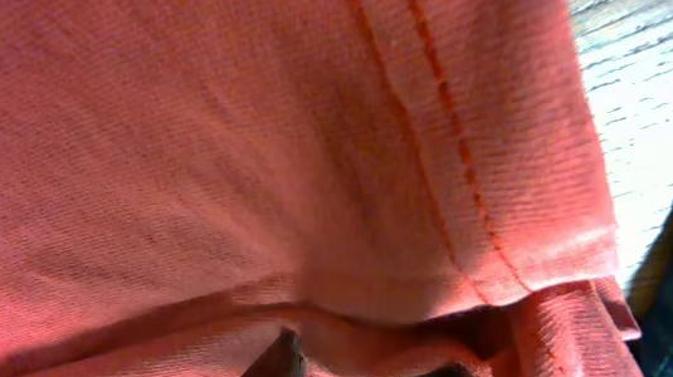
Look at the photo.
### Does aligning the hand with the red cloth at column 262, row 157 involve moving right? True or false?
false

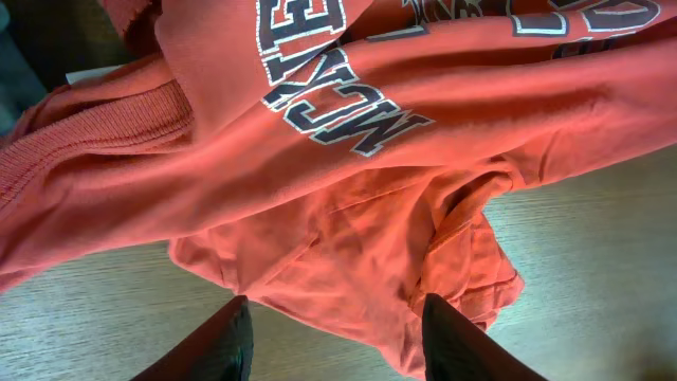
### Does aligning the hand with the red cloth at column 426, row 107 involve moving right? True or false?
true

